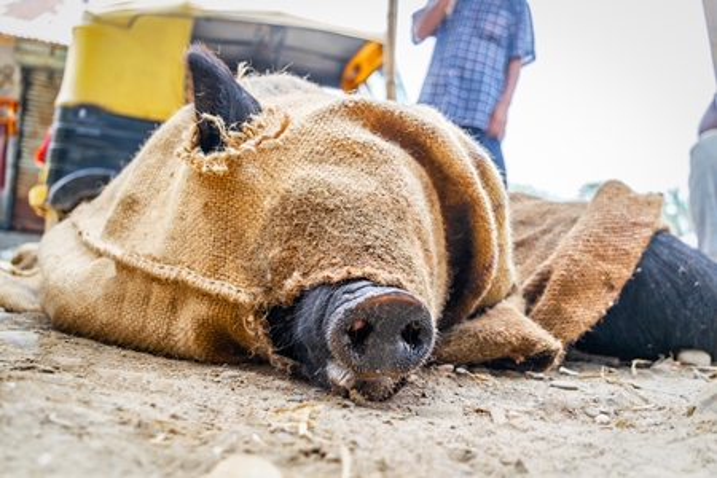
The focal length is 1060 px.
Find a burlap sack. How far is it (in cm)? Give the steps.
Pixel: (279, 223)
Endpoints: (43, 271), (499, 182)
Span in pixels = sqrt((499 - 43)^2 + (271 - 182)^2) = 465 px
True span: about 42.0 cm
Depth = focal length * true span / span in pixels = 1060 * 42.0 / 465 = 95.7 cm
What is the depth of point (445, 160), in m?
1.005
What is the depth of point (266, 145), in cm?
93.7
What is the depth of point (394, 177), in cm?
93.5
